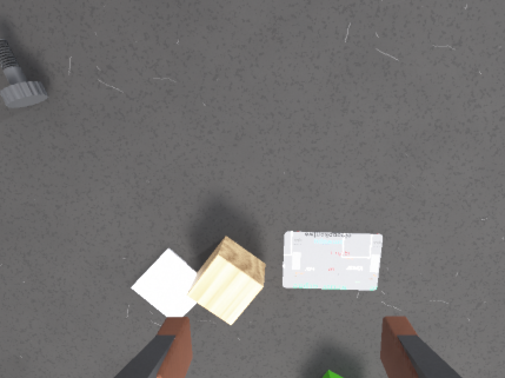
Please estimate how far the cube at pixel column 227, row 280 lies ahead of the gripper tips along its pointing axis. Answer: 12.5 cm.
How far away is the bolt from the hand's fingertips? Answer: 26.8 cm.
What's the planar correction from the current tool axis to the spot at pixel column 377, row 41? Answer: Right: 7.0 cm, then up: 14.1 cm.
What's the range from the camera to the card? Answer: 30.4 cm.
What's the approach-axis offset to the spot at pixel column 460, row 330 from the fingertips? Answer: 17.4 cm.
